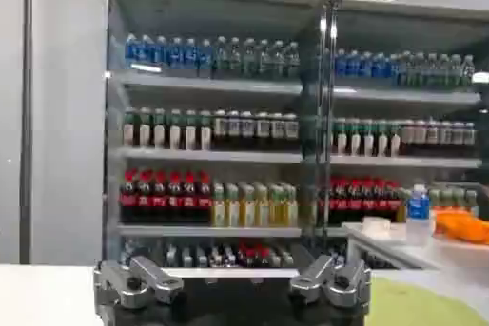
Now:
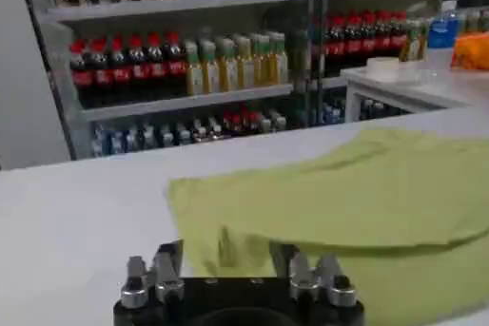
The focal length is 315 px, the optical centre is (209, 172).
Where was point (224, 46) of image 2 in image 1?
[245, 190]
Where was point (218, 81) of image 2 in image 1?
[237, 218]
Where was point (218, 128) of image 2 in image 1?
[232, 258]
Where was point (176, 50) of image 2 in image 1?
[206, 189]
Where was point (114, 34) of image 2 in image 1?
[159, 170]
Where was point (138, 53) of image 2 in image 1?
[175, 187]
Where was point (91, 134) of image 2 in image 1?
[121, 246]
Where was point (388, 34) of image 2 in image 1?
[385, 198]
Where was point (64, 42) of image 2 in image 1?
[120, 171]
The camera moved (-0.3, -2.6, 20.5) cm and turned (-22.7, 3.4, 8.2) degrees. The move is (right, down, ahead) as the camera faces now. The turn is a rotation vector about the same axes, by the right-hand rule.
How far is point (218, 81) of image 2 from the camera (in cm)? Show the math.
In image 1: (237, 218)
Lens distortion: small
With the camera's turn undone = (237, 218) rotated by (22.7, -3.4, -8.2) degrees = (216, 88)
Parallax in y = 88 - 81 = 7 px, too small to triangulate
Estimated depth ≈ 128.4 cm
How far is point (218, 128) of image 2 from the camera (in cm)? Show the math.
In image 1: (232, 258)
Lens distortion: small
With the camera's turn undone = (232, 258) rotated by (22.7, -3.4, -8.2) degrees = (216, 129)
Parallax in x = 216 - 218 = -2 px, too small to triangulate
Estimated depth ≈ 135.8 cm
